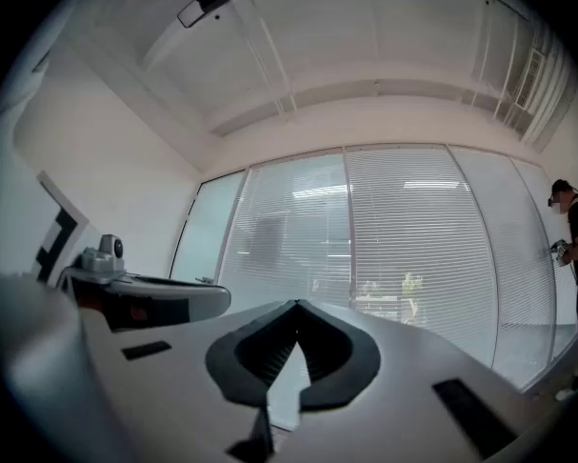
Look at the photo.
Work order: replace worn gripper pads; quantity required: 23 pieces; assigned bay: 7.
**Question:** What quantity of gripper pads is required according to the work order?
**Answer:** 23 pieces

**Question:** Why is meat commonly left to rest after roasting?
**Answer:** Resting allows the meat to retain more of its juices when it is carved.

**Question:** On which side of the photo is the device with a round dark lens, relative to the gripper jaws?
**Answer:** To the left of the jaws

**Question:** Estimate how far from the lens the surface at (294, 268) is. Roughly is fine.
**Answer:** 103 cm.

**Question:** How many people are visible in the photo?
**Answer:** One person

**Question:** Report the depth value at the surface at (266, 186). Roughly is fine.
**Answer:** 147 cm.

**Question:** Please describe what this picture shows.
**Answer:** The picture shows a wide-angle view of a bright room with white walls, glass panels with blinds, black gripper jaws in the foreground and a person partly visible at the right edge.

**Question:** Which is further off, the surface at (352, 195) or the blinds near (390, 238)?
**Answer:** The surface at (352, 195).

